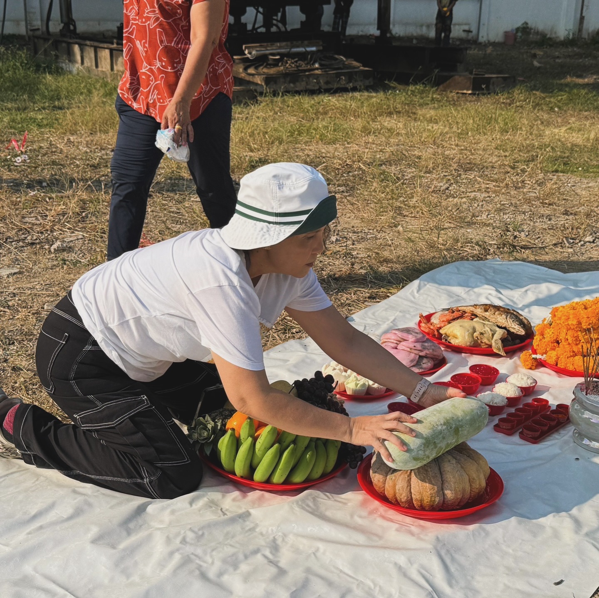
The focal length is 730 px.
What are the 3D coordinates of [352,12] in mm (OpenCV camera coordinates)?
(1450, -7785, 19719)

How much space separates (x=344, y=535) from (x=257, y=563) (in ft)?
0.92

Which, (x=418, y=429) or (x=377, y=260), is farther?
(x=377, y=260)

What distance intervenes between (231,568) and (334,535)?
326 millimetres

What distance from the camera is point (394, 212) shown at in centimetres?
586

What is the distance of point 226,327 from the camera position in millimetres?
2072

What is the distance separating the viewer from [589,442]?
261 cm

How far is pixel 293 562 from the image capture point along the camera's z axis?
208 cm

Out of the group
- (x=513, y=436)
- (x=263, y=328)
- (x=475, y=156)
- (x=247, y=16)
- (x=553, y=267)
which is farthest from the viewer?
(x=247, y=16)

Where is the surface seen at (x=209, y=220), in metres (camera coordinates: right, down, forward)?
(-0.47, -0.41, 3.82)

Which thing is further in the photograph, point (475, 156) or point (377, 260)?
point (475, 156)

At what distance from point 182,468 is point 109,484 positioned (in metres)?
0.25

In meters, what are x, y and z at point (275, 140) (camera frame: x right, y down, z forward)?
(-0.27, -1.74, 7.98)

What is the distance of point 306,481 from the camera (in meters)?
2.41

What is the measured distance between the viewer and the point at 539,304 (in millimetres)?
4000

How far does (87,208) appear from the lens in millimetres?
5848

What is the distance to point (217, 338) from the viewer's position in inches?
82.1

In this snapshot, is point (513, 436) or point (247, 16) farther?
point (247, 16)

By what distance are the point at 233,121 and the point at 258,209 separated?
23.8ft

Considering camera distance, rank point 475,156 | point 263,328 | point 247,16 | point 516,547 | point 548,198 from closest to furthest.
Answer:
point 516,547 < point 263,328 < point 548,198 < point 475,156 < point 247,16

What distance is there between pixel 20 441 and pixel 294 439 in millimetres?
953

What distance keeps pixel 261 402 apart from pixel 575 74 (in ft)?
46.7

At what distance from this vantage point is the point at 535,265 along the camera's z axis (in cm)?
457
